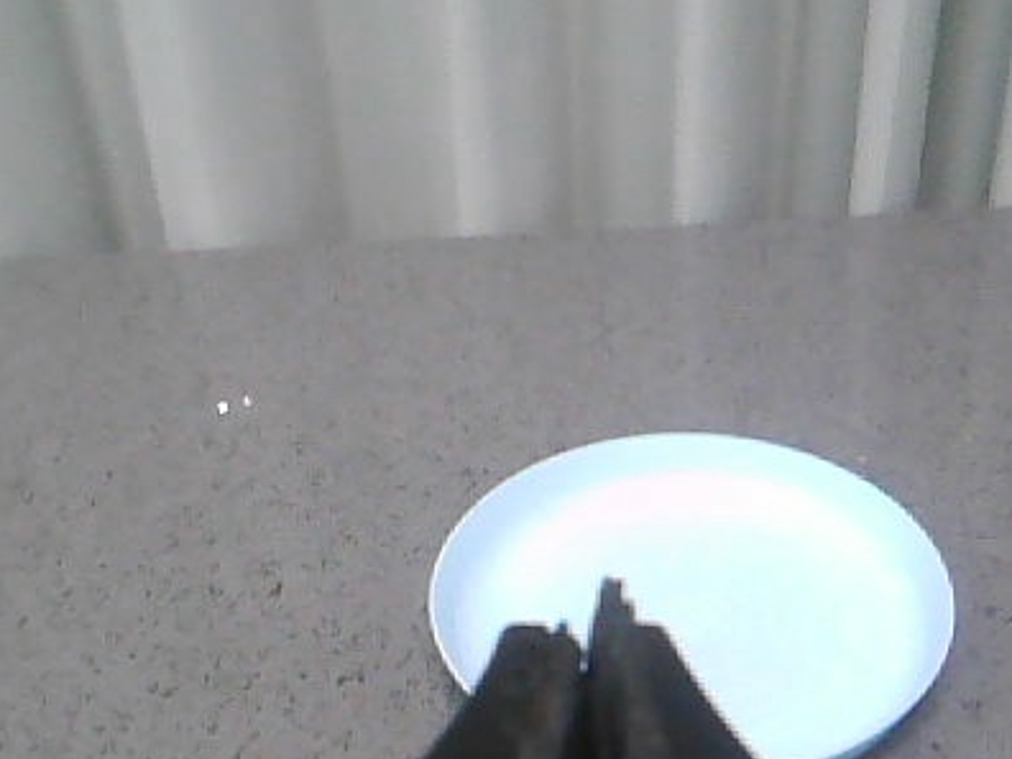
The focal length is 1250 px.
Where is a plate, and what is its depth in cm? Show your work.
Location: (796, 586)
Edge pixels: (462, 518), (942, 661)
Size in pixels = sqrt((942 - 462)^2 + (661 - 518)^2) = 501 px
Physical size ≈ 18.3 cm
Distance from the camera = focal length * physical size / size in pixels = 1250 * 18.3 / 501 = 45.7 cm
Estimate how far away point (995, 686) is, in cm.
42.7
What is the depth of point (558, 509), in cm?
50.5
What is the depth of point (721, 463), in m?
0.519
